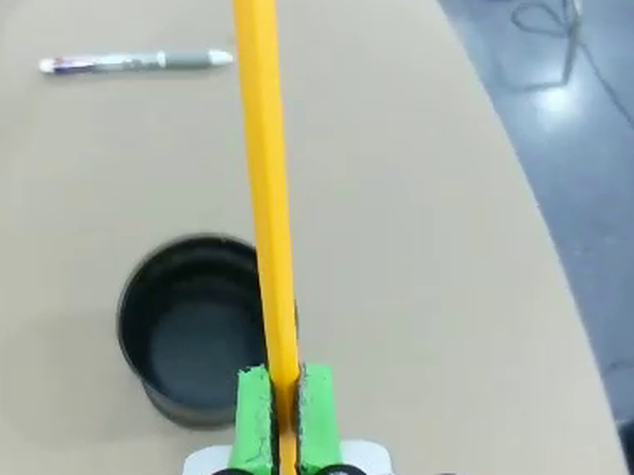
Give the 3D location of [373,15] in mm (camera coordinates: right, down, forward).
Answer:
(49, -186, 487)

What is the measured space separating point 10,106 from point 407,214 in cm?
29.6

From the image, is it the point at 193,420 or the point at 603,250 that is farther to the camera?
the point at 603,250

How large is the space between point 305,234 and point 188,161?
0.309ft

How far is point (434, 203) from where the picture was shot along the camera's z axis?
42.4 cm

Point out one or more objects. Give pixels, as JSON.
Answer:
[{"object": "orange-yellow pencil", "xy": [260, 109]}, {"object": "pen holder", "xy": [193, 331]}]

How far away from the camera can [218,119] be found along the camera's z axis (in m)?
0.42

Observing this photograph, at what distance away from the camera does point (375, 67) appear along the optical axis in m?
0.46

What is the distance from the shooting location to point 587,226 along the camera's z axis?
1.54m

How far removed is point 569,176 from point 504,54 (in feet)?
1.40

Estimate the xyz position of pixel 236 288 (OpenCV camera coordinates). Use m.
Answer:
(-0.041, 0.026, 0.309)

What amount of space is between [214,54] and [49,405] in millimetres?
273

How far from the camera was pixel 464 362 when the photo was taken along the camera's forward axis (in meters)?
0.38

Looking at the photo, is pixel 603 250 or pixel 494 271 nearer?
pixel 494 271

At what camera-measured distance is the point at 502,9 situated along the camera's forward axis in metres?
1.81

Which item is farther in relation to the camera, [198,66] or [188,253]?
[198,66]

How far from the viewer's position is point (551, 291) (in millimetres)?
415

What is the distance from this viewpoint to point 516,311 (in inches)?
15.87
